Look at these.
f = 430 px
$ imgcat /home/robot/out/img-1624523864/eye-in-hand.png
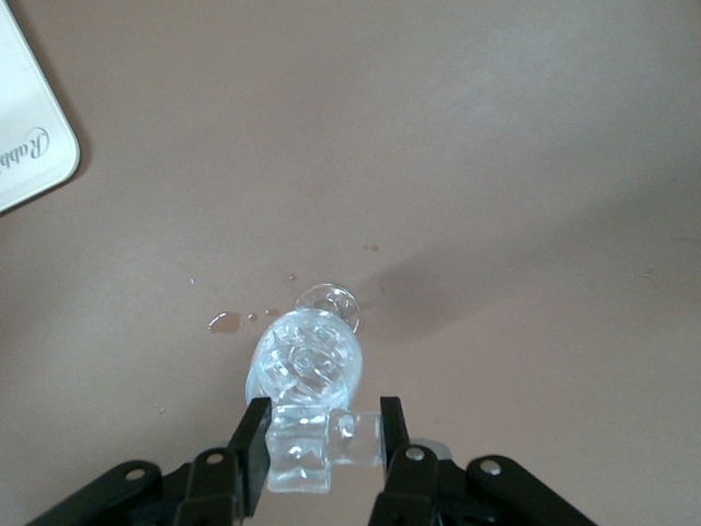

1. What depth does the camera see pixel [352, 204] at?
17.2 inches
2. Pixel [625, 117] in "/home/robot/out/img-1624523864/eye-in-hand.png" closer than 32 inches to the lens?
Yes
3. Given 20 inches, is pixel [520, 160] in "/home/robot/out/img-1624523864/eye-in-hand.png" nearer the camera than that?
Yes
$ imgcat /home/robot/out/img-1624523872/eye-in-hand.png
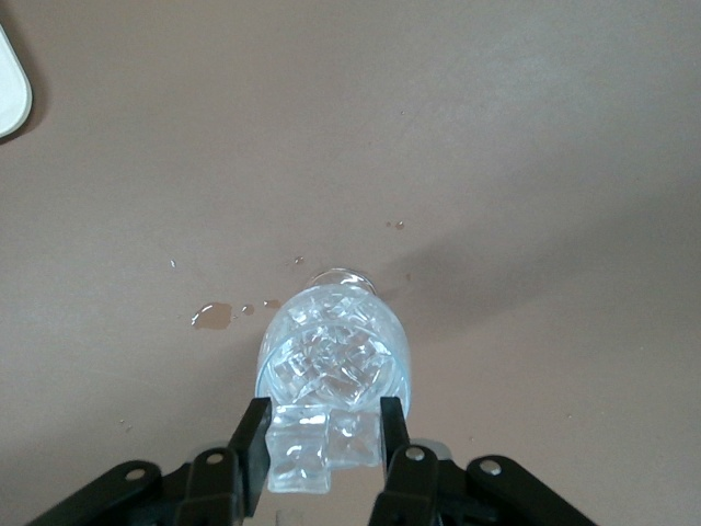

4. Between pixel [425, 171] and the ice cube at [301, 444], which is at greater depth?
Pixel [425, 171]
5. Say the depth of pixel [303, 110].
13.9 inches
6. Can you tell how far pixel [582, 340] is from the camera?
14.7 inches
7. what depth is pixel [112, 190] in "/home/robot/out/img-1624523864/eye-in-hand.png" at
17.6 inches
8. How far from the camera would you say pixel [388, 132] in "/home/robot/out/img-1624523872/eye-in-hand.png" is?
14.0 inches
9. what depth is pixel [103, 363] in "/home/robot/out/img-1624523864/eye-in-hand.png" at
18.6 inches
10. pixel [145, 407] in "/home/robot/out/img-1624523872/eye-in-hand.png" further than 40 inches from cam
No
